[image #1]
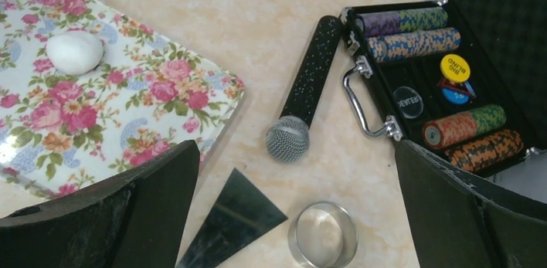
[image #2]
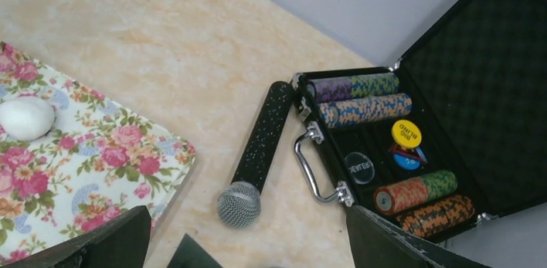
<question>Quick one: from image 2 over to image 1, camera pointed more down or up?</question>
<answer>down</answer>
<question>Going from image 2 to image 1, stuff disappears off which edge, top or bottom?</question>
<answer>top</answer>
